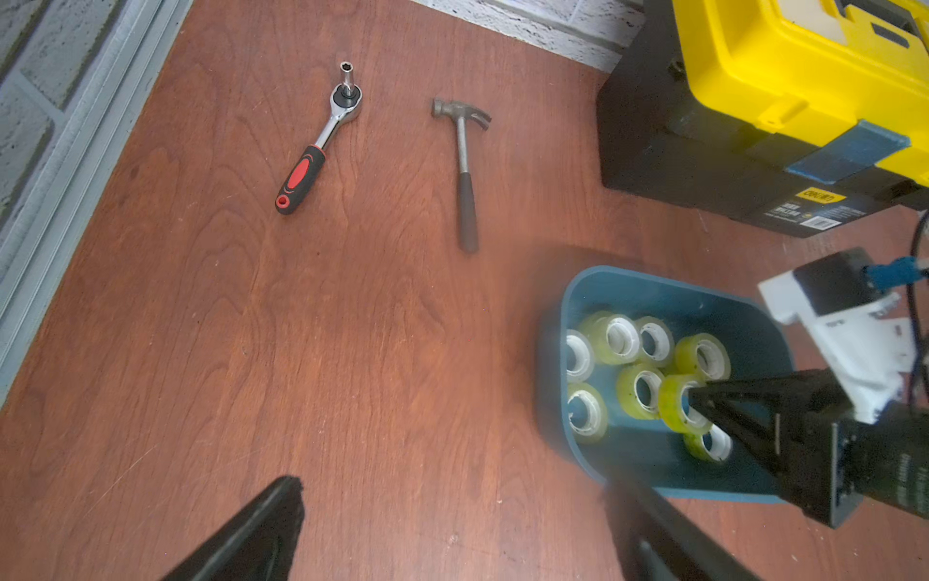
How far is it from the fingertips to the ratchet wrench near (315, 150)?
0.303 m
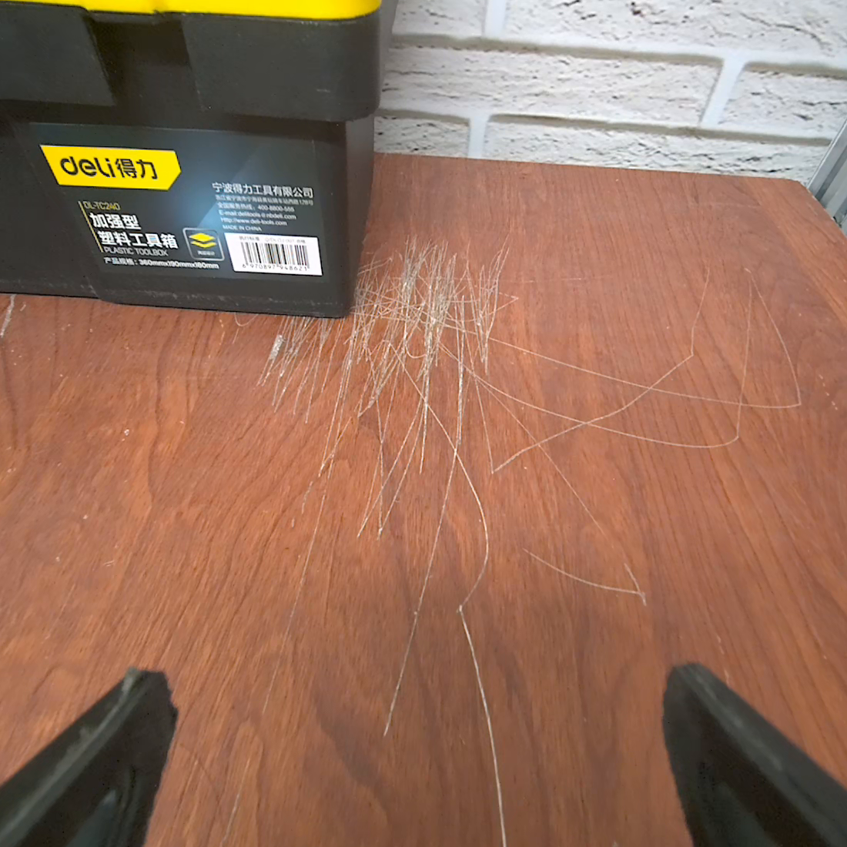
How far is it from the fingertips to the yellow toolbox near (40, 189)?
0.252 m
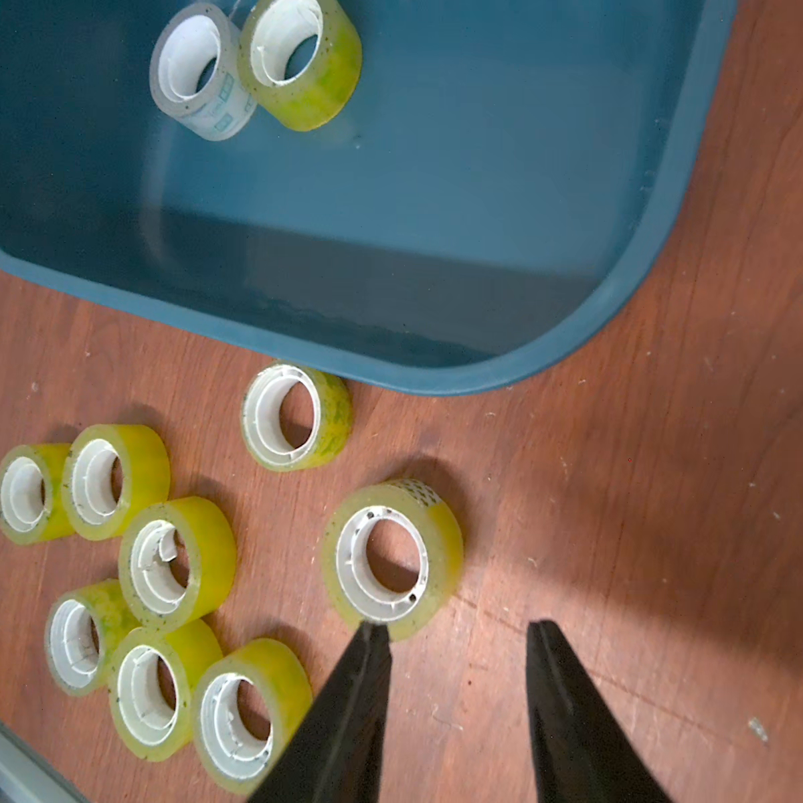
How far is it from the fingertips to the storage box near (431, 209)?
0.136 m
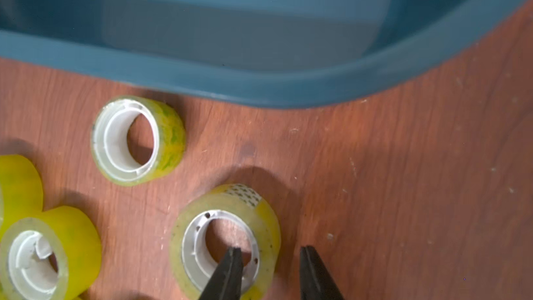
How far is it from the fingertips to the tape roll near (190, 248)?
0.039 m
